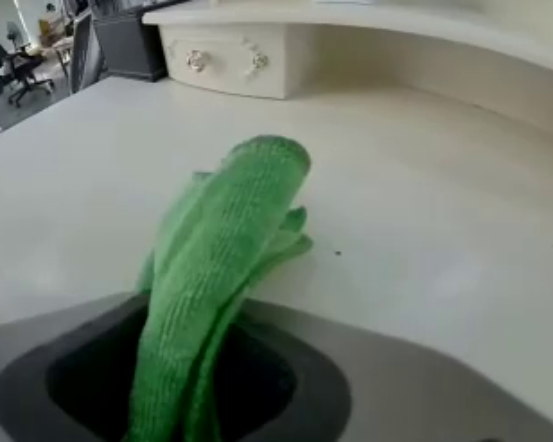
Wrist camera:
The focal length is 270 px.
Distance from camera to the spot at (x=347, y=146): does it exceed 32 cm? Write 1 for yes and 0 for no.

0

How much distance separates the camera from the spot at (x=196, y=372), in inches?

approximately 3.0 in

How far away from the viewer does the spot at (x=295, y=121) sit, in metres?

approximately 0.233 m

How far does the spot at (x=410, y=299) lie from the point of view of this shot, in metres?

approximately 0.134 m

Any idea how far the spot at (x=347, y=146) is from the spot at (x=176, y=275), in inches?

approximately 6.8 in

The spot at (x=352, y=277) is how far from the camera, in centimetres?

approximately 14.1 cm

